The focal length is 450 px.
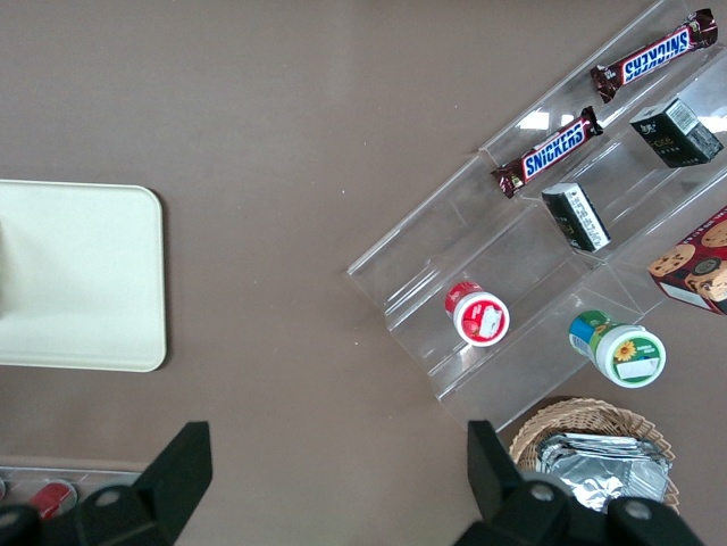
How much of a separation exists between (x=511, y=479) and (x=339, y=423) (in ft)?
1.838

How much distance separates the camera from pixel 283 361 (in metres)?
0.623

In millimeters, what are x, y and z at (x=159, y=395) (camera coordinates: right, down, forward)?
(-298, 178, 640)

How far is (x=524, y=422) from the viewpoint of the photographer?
622mm

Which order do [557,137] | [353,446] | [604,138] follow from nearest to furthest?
[557,137]
[604,138]
[353,446]

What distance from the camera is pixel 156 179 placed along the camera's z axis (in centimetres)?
59.1

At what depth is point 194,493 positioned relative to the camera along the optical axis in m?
0.129

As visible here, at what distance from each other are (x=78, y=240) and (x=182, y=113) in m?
0.222

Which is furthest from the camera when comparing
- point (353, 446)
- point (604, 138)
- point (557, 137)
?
point (353, 446)

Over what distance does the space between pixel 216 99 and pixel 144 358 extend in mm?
363

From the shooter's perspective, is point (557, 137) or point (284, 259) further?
point (284, 259)

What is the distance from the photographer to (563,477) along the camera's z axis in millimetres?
617

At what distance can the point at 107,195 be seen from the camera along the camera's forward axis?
1.950ft

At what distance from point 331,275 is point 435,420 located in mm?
249

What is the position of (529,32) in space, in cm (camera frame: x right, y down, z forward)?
(19.3, -28.7, 55.0)

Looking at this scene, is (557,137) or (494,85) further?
(494,85)

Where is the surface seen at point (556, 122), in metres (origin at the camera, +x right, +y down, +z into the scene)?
(0.230, -0.183, 0.561)

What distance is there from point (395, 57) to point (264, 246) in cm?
29.0

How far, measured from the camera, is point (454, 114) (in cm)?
56.6

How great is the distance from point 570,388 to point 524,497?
0.587 meters

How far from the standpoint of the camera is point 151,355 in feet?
2.055

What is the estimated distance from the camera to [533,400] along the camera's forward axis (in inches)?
21.06

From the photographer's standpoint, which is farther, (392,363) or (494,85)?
(392,363)
